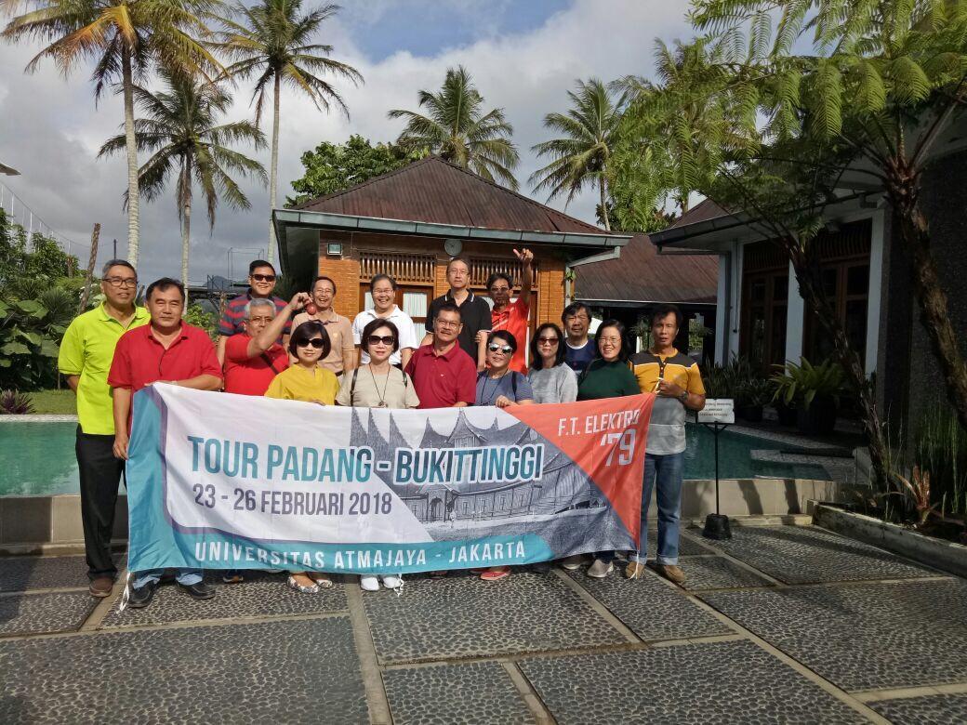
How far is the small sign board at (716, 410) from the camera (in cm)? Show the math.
Endpoints: (697, 413), (734, 413)
Actual size ~ 28.8 cm
Size in pixels = 734 - 697 = 37 px
Focal length ~ 680 px
Depth = focal length * actual size / size in pixels = 680 * 28.8 / 37 = 529.3 cm
